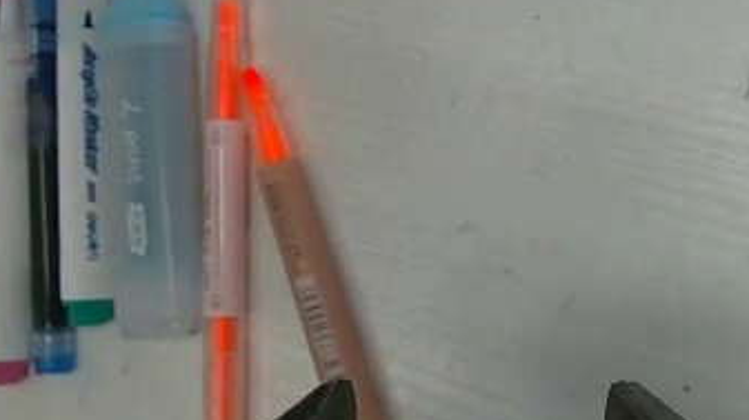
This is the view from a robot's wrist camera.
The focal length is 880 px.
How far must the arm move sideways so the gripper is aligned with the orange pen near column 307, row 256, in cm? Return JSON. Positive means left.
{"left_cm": 4.1}

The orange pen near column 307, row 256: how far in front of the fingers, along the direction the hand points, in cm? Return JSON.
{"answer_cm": 5.4}

